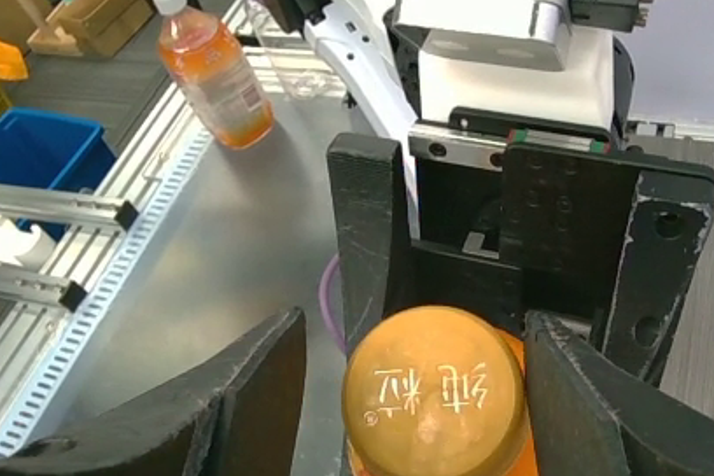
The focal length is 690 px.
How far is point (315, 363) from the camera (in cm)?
66.4
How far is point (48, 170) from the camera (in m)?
1.705
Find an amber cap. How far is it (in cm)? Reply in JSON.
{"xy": [434, 405], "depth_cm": 13.6}
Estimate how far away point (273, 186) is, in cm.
81.2
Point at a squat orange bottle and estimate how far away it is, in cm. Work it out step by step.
Pixel: (202, 55)
Endpoints: (177, 84), (239, 45)
Size in the image = sqrt((239 - 177)^2 + (84 - 45)^2) = 73 px
Actual size: about 8.3 cm
Depth = focal length * actual size / size in the image = 690 * 8.3 / 73 = 78.5 cm
